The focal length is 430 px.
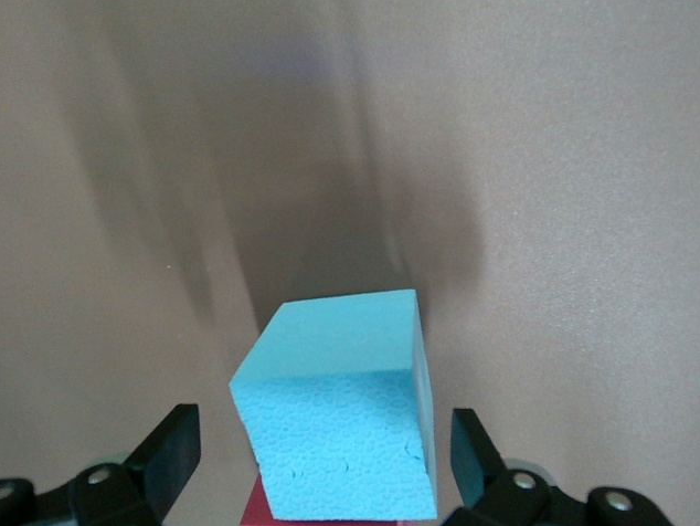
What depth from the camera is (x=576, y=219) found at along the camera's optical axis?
0.15 metres

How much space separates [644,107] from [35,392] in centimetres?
31.1

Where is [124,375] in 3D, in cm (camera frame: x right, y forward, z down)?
(-11.6, 21.9, 5.8)

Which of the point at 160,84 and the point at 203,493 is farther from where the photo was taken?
the point at 203,493

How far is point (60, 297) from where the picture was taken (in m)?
0.21

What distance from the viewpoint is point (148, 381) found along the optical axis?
218 mm

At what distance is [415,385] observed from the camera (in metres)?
0.12

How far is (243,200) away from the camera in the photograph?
6.92 inches

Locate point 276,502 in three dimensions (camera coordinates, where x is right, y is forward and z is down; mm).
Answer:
(-24, 141, 80)

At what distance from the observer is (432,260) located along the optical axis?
0.558 ft

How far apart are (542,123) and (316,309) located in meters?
0.11

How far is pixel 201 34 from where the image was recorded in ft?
0.52

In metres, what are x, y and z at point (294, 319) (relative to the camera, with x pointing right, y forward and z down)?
(-0.021, 0.165, 0.022)

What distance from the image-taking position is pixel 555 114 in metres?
0.14

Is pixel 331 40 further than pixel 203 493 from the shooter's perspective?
No

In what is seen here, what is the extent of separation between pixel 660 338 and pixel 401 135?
128 mm

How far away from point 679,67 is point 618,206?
0.04 metres

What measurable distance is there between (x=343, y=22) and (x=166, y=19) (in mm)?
67

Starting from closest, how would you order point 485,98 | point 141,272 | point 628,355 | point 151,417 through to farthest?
point 485,98 < point 628,355 < point 141,272 < point 151,417

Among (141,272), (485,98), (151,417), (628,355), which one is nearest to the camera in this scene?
(485,98)

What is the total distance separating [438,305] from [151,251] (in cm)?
12.8

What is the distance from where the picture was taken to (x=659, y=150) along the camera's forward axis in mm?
143

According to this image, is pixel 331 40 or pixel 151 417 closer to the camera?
pixel 331 40
